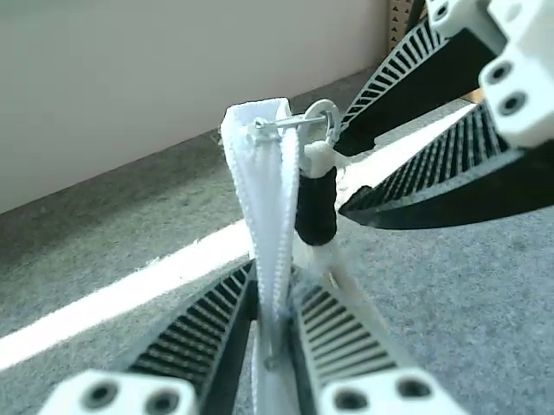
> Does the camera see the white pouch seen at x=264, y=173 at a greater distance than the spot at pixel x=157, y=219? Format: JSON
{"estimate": false}
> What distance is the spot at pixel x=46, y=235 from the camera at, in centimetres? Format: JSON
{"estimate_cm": 45}
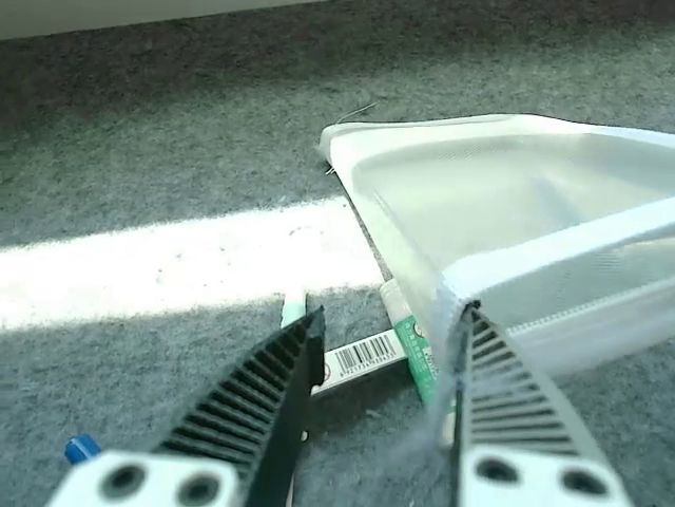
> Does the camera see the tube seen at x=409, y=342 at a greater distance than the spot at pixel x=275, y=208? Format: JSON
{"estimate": false}
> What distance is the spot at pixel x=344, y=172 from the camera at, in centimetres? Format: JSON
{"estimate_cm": 31}
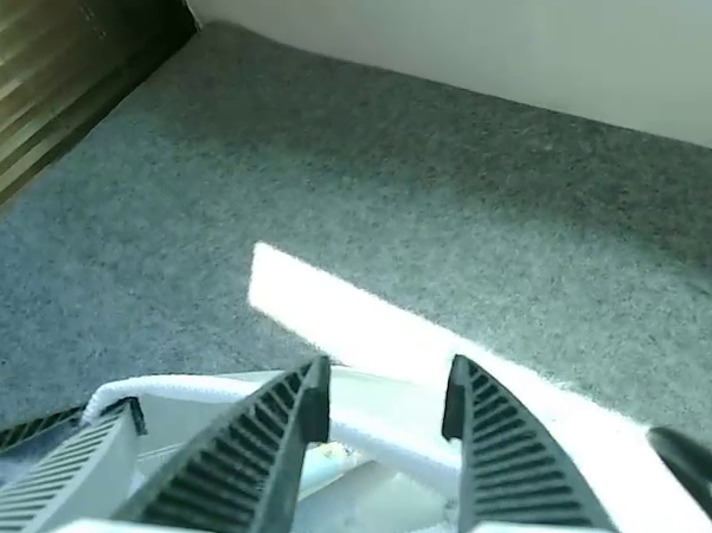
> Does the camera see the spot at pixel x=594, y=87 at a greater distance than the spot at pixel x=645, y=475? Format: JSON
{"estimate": true}
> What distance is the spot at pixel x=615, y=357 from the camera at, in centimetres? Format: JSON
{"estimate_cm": 32}
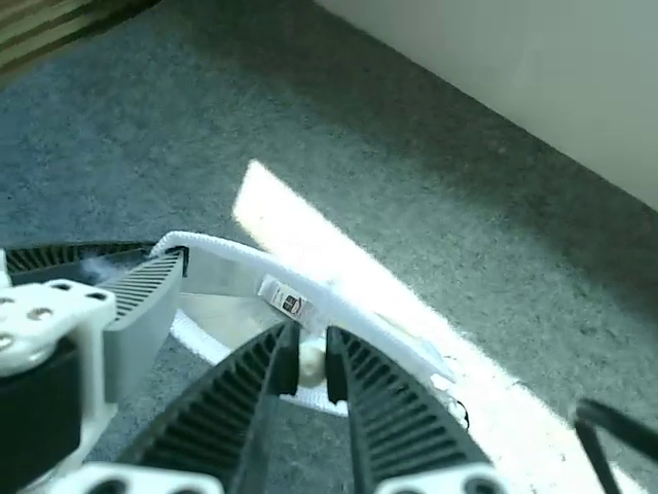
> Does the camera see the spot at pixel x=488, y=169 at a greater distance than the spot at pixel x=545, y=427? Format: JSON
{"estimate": true}
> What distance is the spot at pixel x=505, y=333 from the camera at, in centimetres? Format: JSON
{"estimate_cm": 36}
